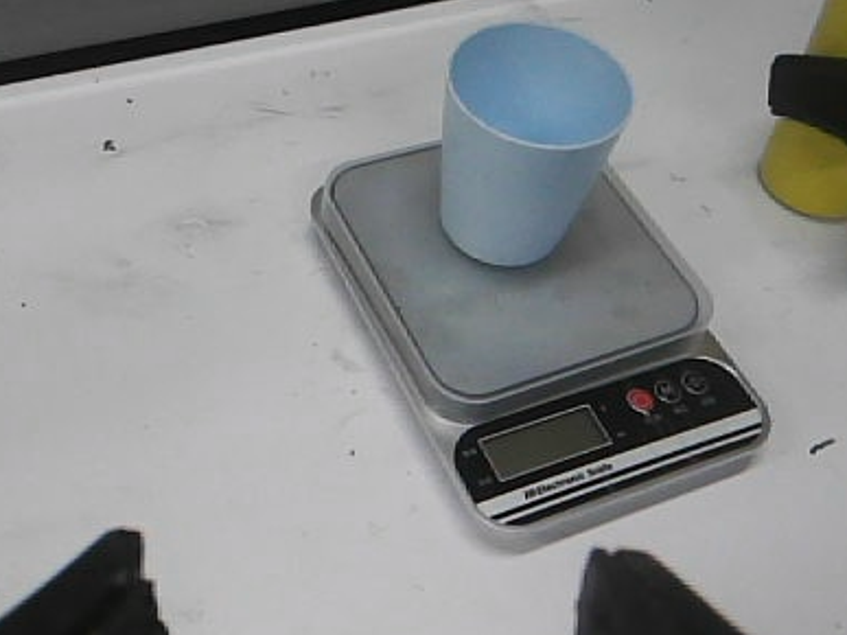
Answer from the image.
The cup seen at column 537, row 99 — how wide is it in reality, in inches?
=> Around 2.7 in, I'd say.
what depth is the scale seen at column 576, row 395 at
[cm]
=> Its depth is about 46.1 cm.
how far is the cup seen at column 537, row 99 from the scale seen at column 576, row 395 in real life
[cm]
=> They're about 12.6 cm apart.
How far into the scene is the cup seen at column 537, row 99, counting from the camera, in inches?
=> 18.0 in from the camera.
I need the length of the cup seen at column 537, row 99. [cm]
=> That's around 10.0 cm.
